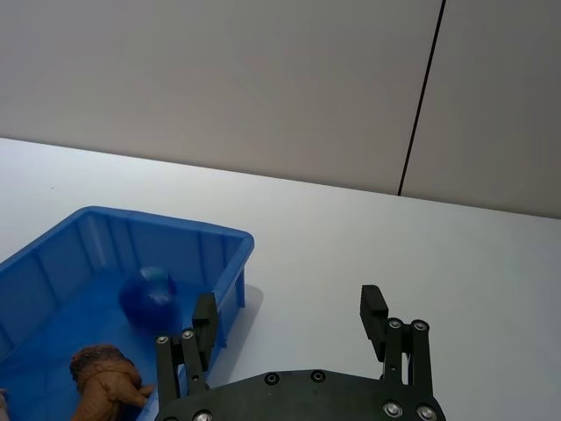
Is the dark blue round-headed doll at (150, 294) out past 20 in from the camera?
No
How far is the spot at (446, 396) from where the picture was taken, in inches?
About 10 in
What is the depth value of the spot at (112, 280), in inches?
About 14 in
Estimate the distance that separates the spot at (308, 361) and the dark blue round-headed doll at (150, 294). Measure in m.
About 0.14 m
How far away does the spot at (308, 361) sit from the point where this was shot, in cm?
About 29 cm
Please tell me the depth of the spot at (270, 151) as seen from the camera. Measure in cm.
About 55 cm
